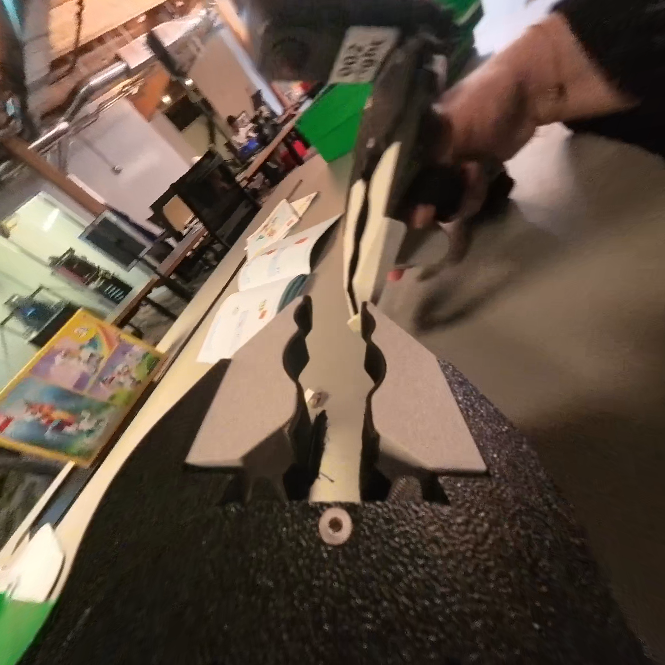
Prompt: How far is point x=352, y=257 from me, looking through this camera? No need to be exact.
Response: 195 mm

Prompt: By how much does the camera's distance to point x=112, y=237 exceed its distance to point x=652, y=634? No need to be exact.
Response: 1703 mm

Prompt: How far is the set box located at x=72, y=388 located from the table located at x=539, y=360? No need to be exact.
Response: 557 mm

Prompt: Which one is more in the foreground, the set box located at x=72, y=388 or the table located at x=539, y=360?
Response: the table

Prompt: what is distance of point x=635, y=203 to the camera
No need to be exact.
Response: 151 mm

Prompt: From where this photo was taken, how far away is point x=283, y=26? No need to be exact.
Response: 138 mm

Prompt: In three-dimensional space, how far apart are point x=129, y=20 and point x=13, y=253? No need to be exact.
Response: 4367 mm

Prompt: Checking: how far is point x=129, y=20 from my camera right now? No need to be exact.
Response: 4747 mm

